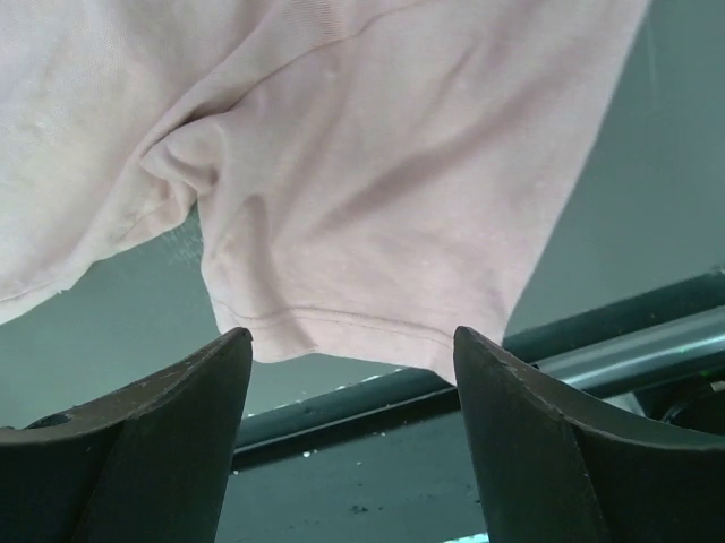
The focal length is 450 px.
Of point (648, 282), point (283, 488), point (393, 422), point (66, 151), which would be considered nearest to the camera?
point (66, 151)

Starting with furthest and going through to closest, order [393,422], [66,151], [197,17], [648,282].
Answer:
[393,422]
[648,282]
[66,151]
[197,17]

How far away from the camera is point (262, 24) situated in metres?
0.163

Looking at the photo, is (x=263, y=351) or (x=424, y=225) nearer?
(x=424, y=225)

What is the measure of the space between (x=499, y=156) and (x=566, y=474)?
141mm

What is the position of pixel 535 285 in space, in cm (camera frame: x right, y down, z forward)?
(8.3, 0.5, 21.3)

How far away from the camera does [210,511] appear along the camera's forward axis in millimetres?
107

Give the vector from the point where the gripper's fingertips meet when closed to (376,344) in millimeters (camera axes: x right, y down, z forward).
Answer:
(11, 16, 85)

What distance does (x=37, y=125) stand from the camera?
0.183 metres

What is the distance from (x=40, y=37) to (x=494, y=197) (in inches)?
7.49

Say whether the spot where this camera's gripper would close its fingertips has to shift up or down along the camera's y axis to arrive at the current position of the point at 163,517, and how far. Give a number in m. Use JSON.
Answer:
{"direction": "down", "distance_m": 0.025}

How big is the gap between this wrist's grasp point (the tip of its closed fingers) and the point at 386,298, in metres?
0.073

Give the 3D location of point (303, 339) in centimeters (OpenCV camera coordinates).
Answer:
(-3.1, 3.4, 23.4)

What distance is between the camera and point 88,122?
182mm

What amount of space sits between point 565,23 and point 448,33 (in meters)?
0.042

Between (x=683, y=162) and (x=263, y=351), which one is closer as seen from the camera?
(x=683, y=162)

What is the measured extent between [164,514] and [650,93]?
0.678 ft

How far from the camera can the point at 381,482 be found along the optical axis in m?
0.285

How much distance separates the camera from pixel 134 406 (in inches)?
3.16

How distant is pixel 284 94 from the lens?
0.574 ft

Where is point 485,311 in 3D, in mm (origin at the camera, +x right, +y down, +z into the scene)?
(61, 18, 221)

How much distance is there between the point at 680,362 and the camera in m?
0.229

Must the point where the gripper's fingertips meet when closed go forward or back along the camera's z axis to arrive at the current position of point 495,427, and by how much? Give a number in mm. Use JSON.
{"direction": "back", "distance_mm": 45}

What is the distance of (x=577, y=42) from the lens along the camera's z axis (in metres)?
0.161

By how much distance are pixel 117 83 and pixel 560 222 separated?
19.4 cm

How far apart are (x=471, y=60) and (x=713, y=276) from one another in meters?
0.172
